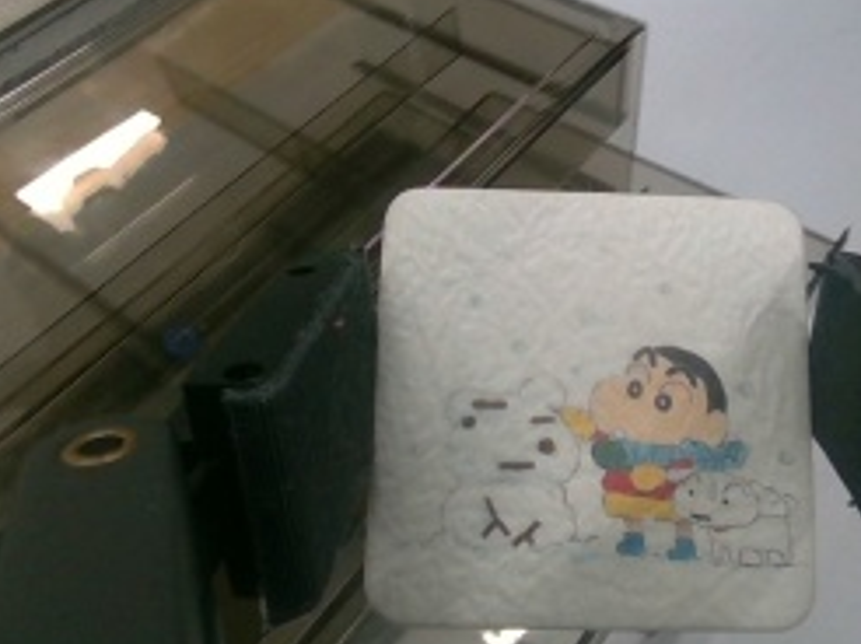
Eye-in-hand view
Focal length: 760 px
[INFO] grip width for the white square coaster (m): 0.05
